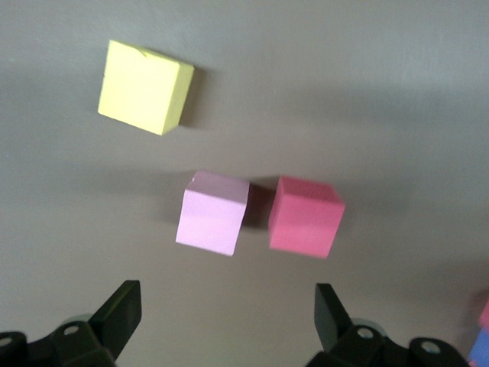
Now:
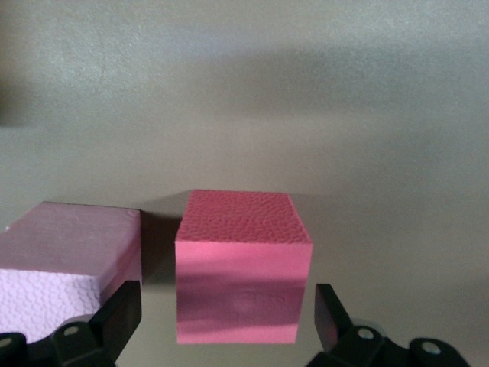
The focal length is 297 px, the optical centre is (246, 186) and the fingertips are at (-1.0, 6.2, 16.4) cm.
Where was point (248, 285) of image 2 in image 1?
[310, 221]
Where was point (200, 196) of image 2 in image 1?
[286, 178]
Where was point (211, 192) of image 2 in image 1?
[290, 177]
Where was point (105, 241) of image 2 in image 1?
[240, 192]
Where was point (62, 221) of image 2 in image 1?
[217, 180]
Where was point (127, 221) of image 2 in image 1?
[246, 185]
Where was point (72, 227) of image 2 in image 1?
[223, 183]
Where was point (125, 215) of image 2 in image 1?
[244, 183]
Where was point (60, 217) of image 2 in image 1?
[213, 178]
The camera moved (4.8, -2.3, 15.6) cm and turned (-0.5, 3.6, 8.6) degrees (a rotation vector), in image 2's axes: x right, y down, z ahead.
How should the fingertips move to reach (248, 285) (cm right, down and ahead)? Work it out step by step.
In image 1: (310, 221)
Lens distortion: small
Corrected for the turn = (310, 221) rotated by (0.5, -3.6, -8.6) degrees = (295, 210)
Parallax in y = 210 - 285 = -75 px
Pixels from centre = 210 - 186 = 24 px
Depth = (focal length · move down - pixels from centre · move ahead) / parallax = (297 · (-2.3) - 24 · 15.6) / (-75) = (-683.1 - 374.4) / (-75) = -1057.5 / (-75) = 14.1 cm
Right of the camera = (x - centre x) · depth / focal length = (248 - 246) · 14.1 / 297 = 0.1 cm
Down from the camera = (y - centre y) · depth / focal length = (285 - 186) · 14.1 / 297 = 4.7 cm
From the fingertips = (right, down, depth) - fingertips = (0.1, 4.7, 14.1) - (-1.0, 6.2, 16.4) = (1.1, -1.5, -2.3) cm
Between the fingers? maybe
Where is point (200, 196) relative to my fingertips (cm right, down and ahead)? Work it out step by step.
In image 1: (286, 178)
Lens distortion: small
Corrected for the turn = (286, 178) rotated by (0.5, -3.6, -8.6) degrees = (265, 171)
Parallax in x = 265 - 200 = 65 px
Pixels from centre = 265 - 246 = 19 px
Depth = (focal length · move right - pixels from centre · move ahead) / parallax = (297 · 4.8 - 19 · 15.6) / 65 = (1425.6 - 296.4) / 65 = 1129.2 / 65 = 17.4 cm
Right of the camera = (x - centre x) · depth / focal length = (200 - 246) · 17.4 / 297 = -2.7 cm
Down from the camera = (y - centre y) · depth / focal length = (196 - 186) · 17.4 / 297 = 0.6 cm
From the fingertips = (right, down, depth) - fingertips = (-2.7, 0.6, 17.4) - (-1.0, 6.2, 16.4) = (-1.7, -5.6, 1.0) cm
Between the fingers? no
